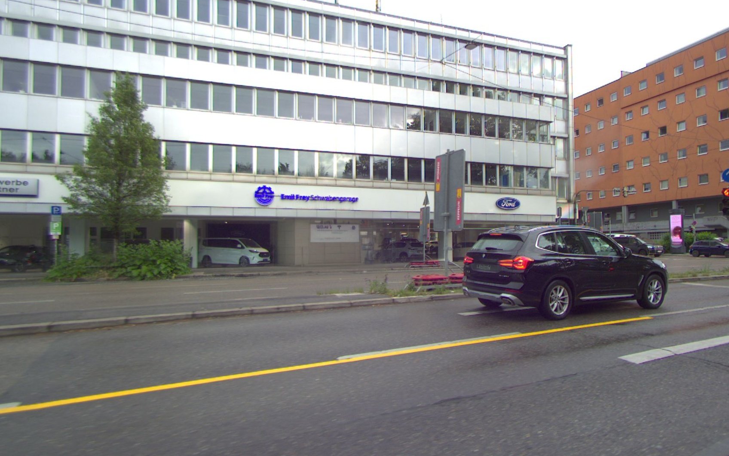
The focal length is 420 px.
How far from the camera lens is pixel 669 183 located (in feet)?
201

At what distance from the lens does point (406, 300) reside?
9.26 meters

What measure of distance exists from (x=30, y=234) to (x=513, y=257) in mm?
34123

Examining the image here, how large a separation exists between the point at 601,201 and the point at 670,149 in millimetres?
13951

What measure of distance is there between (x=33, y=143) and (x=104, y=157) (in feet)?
39.4

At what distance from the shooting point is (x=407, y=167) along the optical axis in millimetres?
36126

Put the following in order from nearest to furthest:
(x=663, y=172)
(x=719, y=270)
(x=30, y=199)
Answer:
(x=719, y=270), (x=30, y=199), (x=663, y=172)

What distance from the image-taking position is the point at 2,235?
30194 mm

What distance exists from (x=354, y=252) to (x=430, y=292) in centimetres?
1920

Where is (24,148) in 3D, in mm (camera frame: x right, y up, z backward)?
(-20592, 4617, -26543)

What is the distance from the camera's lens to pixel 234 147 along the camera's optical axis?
25755 mm

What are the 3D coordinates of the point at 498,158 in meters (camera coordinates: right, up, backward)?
(10.07, 4.99, -31.27)

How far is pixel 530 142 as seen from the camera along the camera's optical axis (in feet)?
105

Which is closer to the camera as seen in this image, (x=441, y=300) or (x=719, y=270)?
(x=441, y=300)

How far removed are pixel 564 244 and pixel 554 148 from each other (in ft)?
109

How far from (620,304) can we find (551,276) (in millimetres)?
2380

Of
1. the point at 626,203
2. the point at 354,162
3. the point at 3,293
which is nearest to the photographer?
the point at 3,293

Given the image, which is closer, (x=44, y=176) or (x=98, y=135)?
(x=98, y=135)

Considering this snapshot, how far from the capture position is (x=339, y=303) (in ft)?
28.5

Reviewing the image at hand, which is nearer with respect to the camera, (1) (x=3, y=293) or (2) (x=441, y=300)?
(2) (x=441, y=300)

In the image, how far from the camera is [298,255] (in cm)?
2689

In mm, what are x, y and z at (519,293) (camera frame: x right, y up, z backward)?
(2620, -1062, -7049)

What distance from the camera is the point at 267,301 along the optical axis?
833 cm
